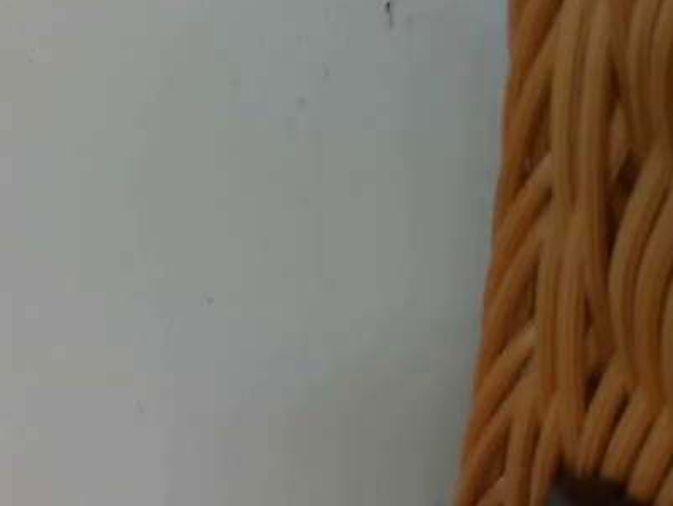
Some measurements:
the depth at the point at (324,368)? Approx. 246 mm.
the depth at the point at (7,260)? Approx. 200 mm.
the depth at the point at (395,161)? Approx. 240 mm.
the depth at the point at (430,296)? Approx. 256 mm.
